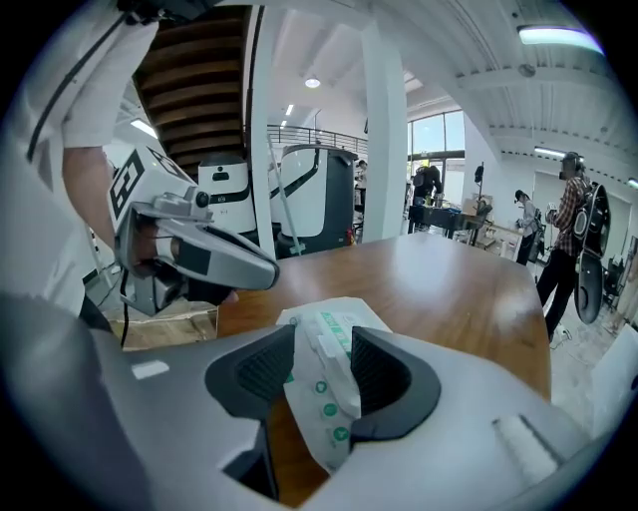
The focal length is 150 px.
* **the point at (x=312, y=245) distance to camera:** 1.37 m
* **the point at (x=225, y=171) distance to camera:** 1.24 m
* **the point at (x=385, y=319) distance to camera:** 0.22 m
